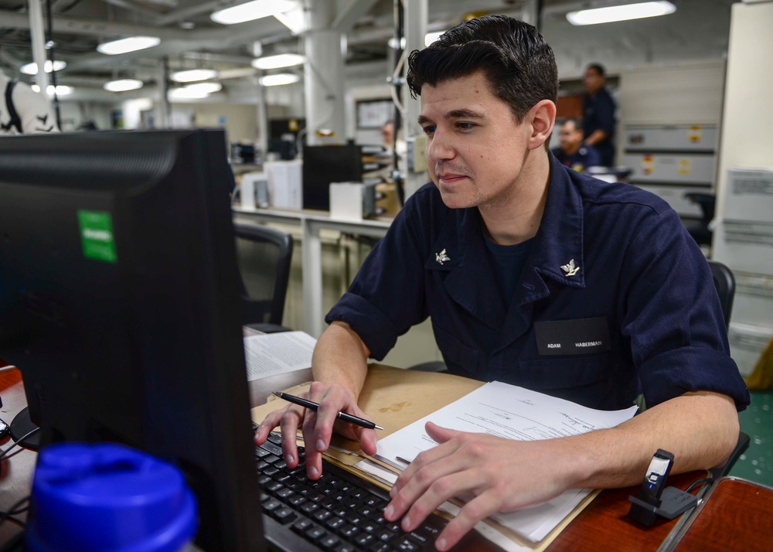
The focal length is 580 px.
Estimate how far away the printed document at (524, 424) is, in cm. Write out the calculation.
Endpoints: (386, 435), (555, 527)
True size: about 27.9 cm
Size in pixels = sqrt((555 - 386)^2 + (527 - 435)^2) = 192 px
Distance from the camera = focal length * true size / size in pixels = 580 * 27.9 / 192 = 84.3 cm
